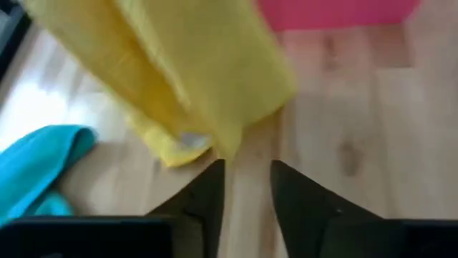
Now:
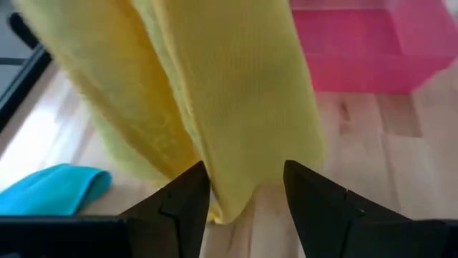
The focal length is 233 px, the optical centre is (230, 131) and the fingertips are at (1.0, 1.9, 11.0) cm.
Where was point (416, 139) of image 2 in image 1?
[407, 69]
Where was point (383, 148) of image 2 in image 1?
[371, 80]
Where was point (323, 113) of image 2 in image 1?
[309, 52]
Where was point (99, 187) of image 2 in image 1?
[84, 144]
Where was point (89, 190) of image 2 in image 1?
[74, 148]
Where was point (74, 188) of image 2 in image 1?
[59, 147]
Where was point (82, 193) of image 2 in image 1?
[68, 151]
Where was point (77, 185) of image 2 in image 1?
[62, 144]
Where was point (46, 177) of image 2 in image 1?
[33, 139]
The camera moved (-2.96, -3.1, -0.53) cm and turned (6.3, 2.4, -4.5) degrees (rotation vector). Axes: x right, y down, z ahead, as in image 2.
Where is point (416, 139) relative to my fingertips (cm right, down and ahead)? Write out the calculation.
Match in image 1: (407, 69)
Lens distortion: small
Corrected for the turn = (407, 69) rotated by (-6.3, -2.4, 4.5) degrees = (392, 110)
Disparity in y = 110 - 139 = -29 px
Pixels from centre = 110 - 131 = -21 px
Depth = (focal length * move down - pixels from centre * move ahead) / disparity = (233 * (-3.1) - (-21) * (-0.53)) / (-29) = (-722.3 - 11.13) / (-29) = -733.43 / (-29) = 25.3 cm
Right of the camera ≈ 20.5 cm
Down from the camera ≈ 0.9 cm
From the fingertips = (right, down, depth) - fingertips = (20.5, 0.9, 25.3) - (1.0, 1.9, 11.0) = (19.5, -1.0, 14.3) cm
Between the fingers? no
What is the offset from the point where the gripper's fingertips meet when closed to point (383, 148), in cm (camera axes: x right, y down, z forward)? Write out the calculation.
Match in image 1: (371, 80)
Lens distortion: small
Corrected for the turn = (371, 80) rotated by (-6.3, -2.4, 4.5) degrees = (358, 118)
Disparity in y = 118 - 148 = -30 px
Pixels from centre = 118 - 131 = -13 px
Depth = (focal length * move down - pixels from centre * move ahead) / disparity = (233 * (-3.1) - (-13) * (-0.53)) / (-30) = (-722.3 - 6.89) / (-30) = -729.19 / (-30) = 24.3 cm
Right of the camera ≈ 16.2 cm
Down from the camera ≈ 1.8 cm
From the fingertips = (right, down, depth) - fingertips = (16.2, 1.8, 24.3) - (1.0, 1.9, 11.0) = (15.2, -0.1, 13.3) cm
Between the fingers? no
